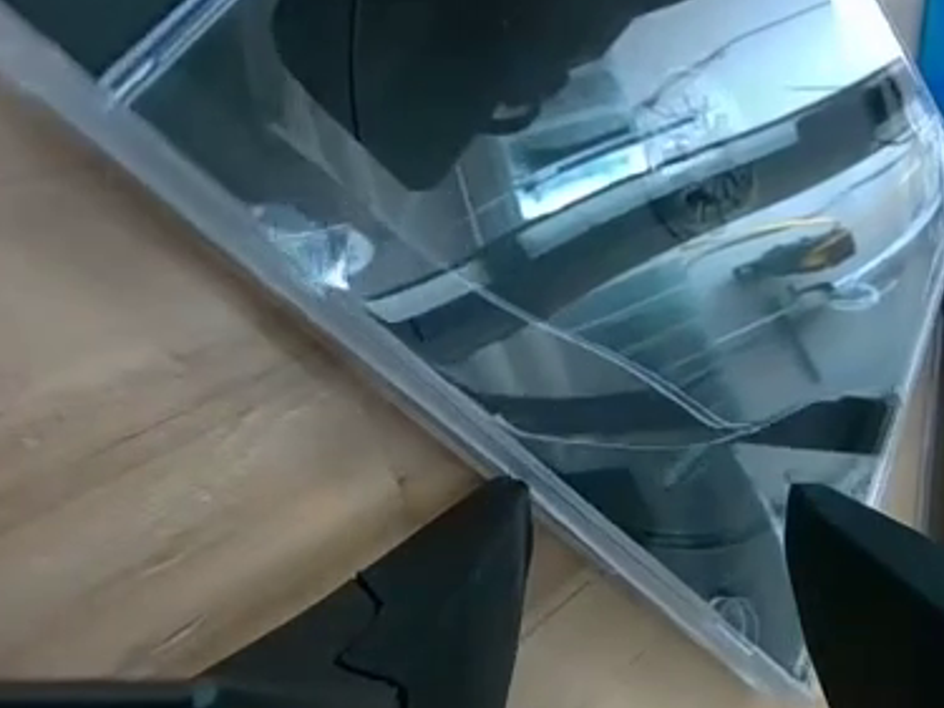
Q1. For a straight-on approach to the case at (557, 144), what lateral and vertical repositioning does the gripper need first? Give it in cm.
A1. 1 cm to the left, 5 cm up

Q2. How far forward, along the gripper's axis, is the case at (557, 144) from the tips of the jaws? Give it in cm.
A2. 1 cm

